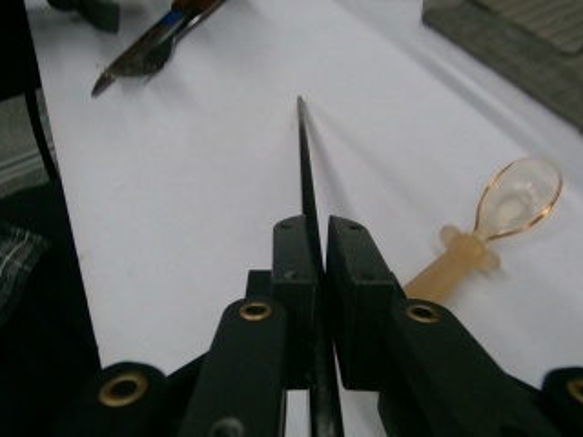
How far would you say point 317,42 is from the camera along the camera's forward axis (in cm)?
28.0

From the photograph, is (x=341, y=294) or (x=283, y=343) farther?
(x=341, y=294)

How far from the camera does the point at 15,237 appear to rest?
26.7cm

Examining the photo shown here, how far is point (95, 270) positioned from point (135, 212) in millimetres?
37

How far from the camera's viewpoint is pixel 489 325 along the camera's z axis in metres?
0.16

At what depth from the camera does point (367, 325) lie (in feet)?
0.25

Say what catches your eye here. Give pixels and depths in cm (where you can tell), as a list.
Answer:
- amber plastic spoon (503, 208): 19.1 cm
- thin metal chopstick (306, 172)

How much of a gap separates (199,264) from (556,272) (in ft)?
0.52

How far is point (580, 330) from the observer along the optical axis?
0.515 feet

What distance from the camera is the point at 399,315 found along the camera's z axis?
70 mm

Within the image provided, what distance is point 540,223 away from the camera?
18.4 cm

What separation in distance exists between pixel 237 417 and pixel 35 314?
27.7cm

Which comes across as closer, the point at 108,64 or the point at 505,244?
the point at 505,244

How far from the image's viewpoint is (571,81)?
0.20 meters

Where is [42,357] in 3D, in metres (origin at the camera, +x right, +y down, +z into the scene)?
(-0.166, 0.093, 0.256)

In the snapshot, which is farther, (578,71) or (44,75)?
(44,75)

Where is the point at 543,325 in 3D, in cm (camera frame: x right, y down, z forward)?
(10.0, 4.2, 15.9)

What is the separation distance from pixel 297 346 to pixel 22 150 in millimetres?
1399
